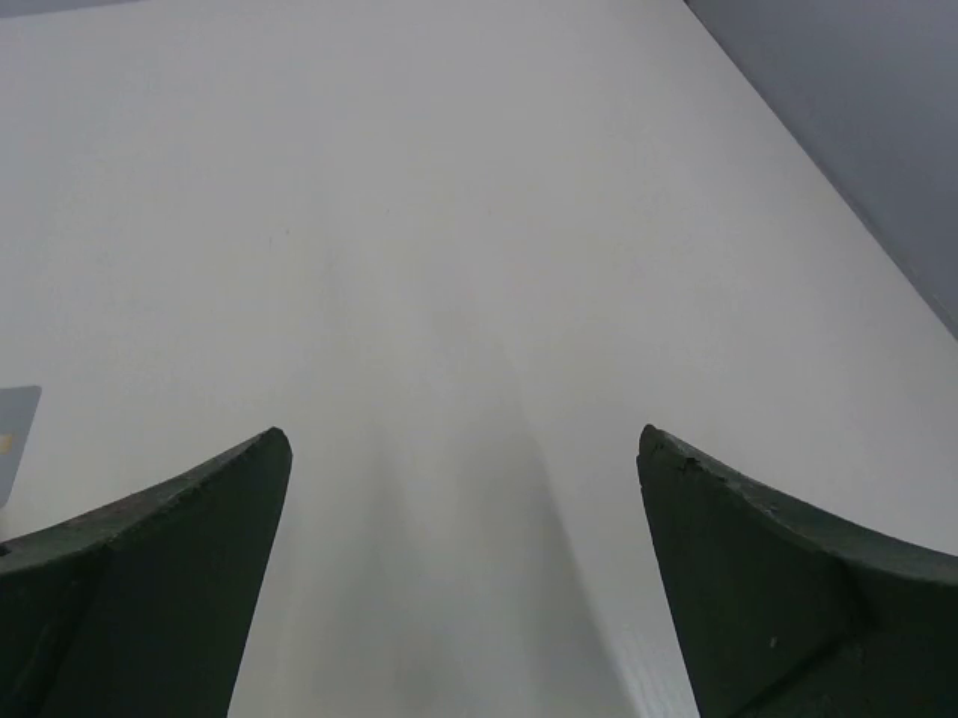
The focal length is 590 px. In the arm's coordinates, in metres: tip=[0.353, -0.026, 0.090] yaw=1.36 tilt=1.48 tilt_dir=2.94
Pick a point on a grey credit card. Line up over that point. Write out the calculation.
Grey credit card: at (18, 403)
Spot straight below the gripper: (473, 540)
Gap right in the image ≈ -0.191 m
Gap up in the image ≈ 0.056 m
Image right, in the arm's axes = (cos(yaw), sin(yaw)) = (cos(1.36), sin(1.36)) = (0.209, 0.978)
Image up, in the arm's axes = (-sin(yaw), cos(yaw)) = (-0.978, 0.209)
Move = gap right * image right + gap up * image up = -0.191 * (0.209, 0.978) + 0.056 * (-0.978, 0.209) = (-0.095, -0.175) m
Target = tip + move = (0.353, -0.026) + (-0.095, -0.175) = (0.258, -0.201) m
Length of the move = sqrt((-0.095)^2 + (-0.175)^2) = 0.199 m
Lined up already (within 0.02 m)? 0.199 >= 0.02, so no
